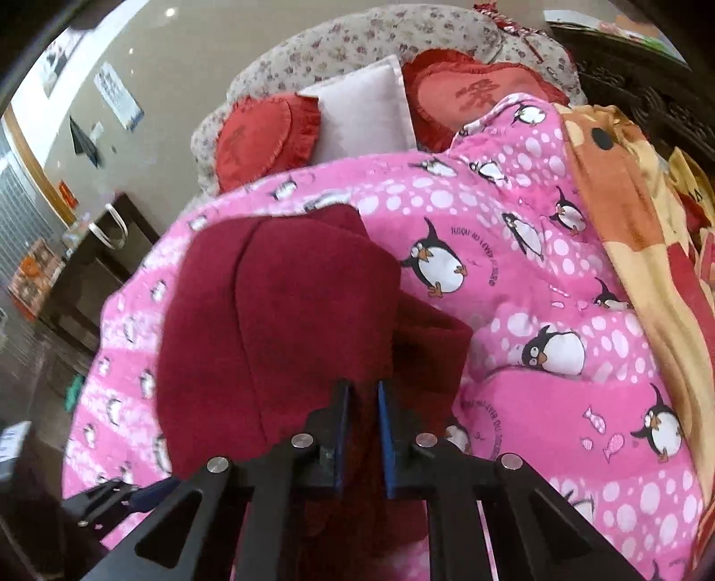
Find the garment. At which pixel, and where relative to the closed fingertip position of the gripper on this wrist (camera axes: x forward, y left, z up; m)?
[277,335], offset (0.008, 0.043, 0.027)

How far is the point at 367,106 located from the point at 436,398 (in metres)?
0.646

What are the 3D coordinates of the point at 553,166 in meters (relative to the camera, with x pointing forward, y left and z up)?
(0.206, -0.206, 0.161)

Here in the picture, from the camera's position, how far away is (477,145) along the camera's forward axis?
30.0cm

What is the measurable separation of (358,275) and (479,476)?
105mm

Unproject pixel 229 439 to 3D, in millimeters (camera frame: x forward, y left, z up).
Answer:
(128, 71, -67)

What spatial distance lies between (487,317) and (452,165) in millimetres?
186

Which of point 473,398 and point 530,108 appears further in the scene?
point 530,108

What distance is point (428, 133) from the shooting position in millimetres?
553

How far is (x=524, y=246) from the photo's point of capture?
0.199 m

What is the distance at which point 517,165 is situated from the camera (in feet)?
0.819

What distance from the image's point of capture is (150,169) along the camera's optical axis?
3.467 feet

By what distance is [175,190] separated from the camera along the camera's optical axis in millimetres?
1203

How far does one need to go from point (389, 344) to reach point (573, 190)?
0.258 meters

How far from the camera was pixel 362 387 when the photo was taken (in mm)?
121

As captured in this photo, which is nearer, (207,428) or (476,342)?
(207,428)

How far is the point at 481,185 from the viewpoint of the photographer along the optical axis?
24.1cm
